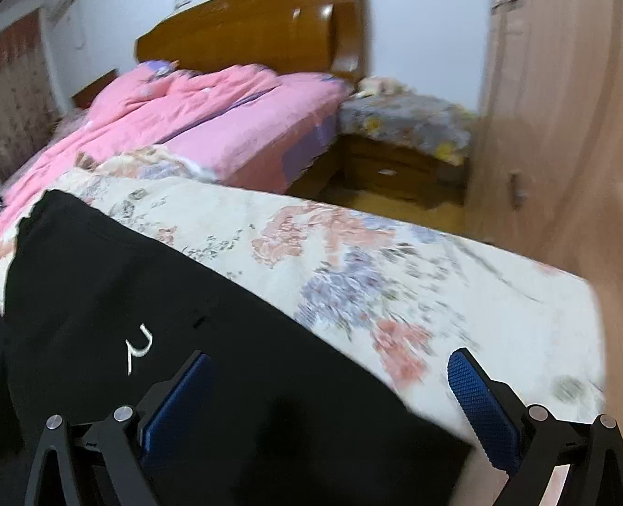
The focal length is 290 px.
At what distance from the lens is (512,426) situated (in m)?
0.053

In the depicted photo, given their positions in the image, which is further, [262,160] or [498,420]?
[262,160]

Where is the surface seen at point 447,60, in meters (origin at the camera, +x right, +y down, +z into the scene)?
(0.630, -0.955, 1.027)

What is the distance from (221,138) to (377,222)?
2.165ft

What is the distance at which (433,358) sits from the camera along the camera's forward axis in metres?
0.149

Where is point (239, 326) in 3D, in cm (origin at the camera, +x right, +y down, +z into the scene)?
(-4.5, 4.4, 16.6)

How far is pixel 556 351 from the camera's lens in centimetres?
13.1

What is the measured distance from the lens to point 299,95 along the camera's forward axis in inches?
37.76

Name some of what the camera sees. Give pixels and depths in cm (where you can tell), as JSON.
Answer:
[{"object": "pink quilt", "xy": [200, 112], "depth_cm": 85.0}, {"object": "wooden headboard", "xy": [255, 28]}, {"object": "nightstand", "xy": [404, 172], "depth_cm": 121.7}, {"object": "floral bedspread", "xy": [376, 264], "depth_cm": 20.1}]

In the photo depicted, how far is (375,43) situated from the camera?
1.119 meters

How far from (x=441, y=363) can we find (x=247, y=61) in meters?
1.645

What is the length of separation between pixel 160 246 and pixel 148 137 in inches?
29.35

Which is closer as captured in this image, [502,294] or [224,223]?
[502,294]

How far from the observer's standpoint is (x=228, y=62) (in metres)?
1.305

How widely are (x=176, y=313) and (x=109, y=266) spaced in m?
0.110

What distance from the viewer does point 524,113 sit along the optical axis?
43.6 cm

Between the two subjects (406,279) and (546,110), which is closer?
(406,279)

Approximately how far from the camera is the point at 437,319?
0.166 metres
